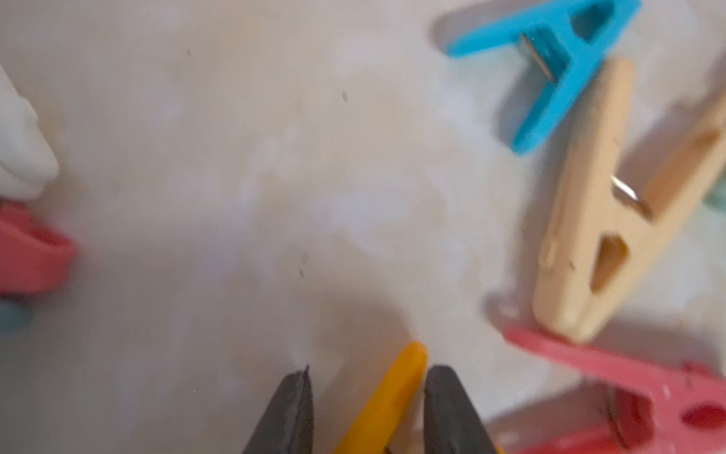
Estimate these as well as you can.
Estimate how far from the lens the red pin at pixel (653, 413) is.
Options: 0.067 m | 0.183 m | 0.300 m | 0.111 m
0.111 m
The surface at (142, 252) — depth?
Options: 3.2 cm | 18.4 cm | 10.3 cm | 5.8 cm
10.3 cm
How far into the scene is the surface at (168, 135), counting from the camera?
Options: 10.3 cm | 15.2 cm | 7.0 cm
10.3 cm
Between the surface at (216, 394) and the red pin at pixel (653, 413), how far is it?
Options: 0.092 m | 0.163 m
0.092 m
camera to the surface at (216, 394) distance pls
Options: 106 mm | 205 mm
106 mm
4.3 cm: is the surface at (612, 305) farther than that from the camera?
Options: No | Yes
Yes
